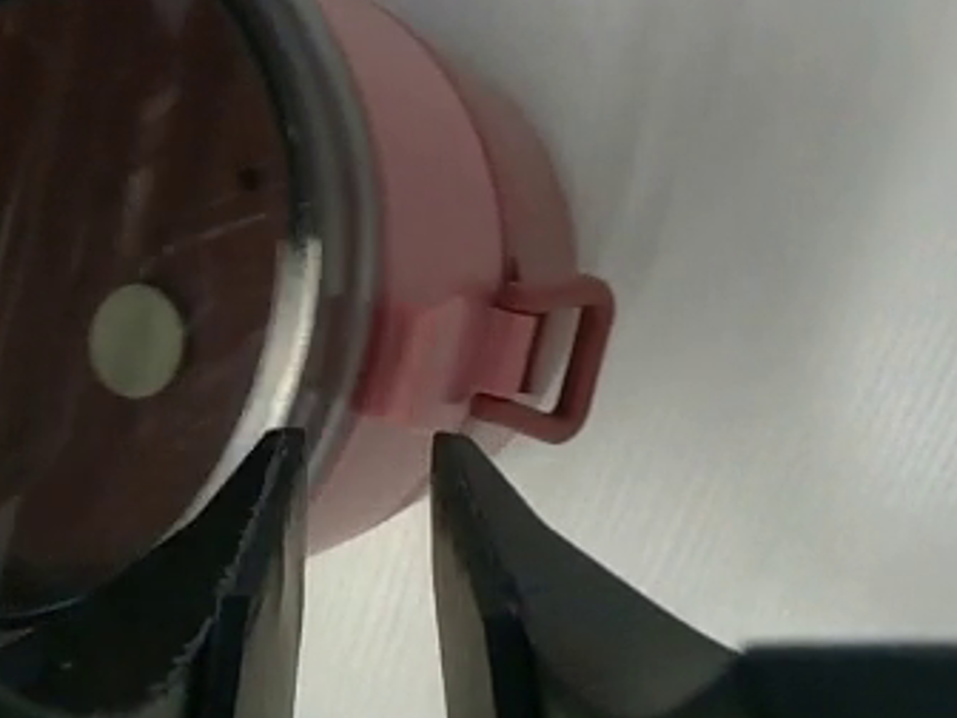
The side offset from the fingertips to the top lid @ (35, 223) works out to 2.4 inches left.
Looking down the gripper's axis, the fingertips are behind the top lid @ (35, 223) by 2.5 inches.
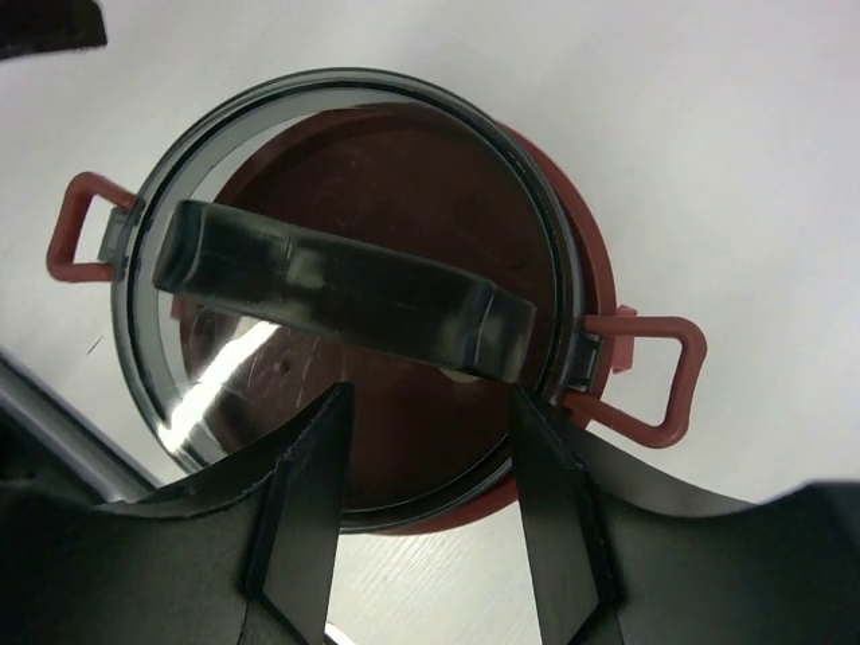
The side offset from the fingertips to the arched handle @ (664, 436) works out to 2.6 inches right.
